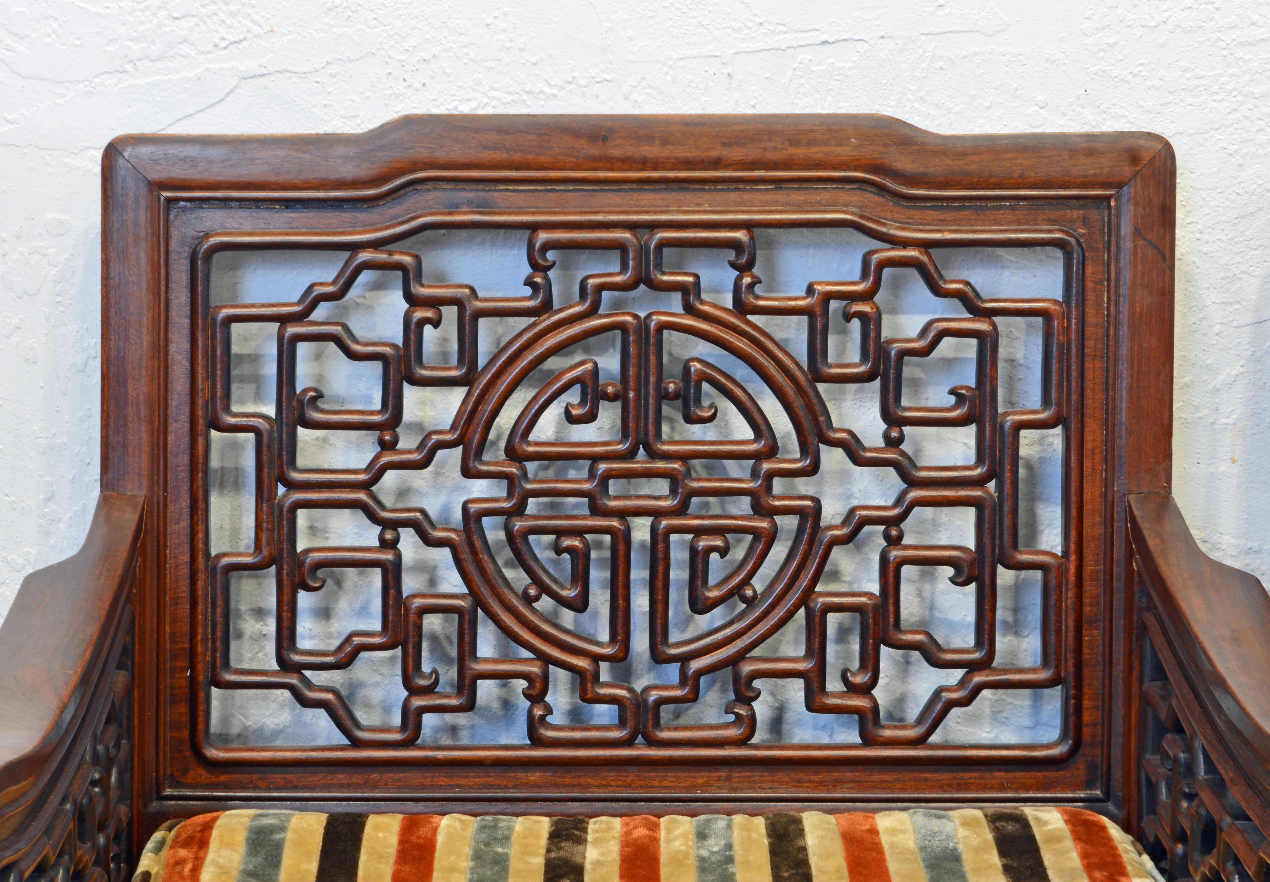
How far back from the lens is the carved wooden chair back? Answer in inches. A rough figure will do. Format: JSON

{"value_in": 31}

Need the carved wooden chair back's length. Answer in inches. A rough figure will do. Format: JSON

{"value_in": 24}

